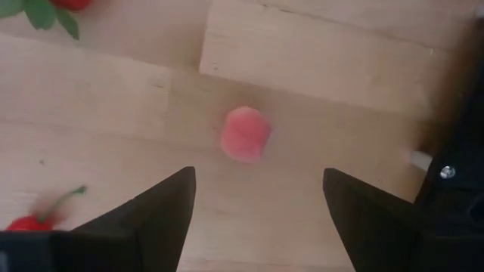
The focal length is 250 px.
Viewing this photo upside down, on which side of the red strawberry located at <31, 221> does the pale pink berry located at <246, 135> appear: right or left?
Left.
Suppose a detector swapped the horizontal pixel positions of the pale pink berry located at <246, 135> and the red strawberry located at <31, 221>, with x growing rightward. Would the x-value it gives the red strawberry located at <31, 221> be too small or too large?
Too large.
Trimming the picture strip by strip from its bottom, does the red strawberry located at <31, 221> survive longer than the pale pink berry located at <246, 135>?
No.
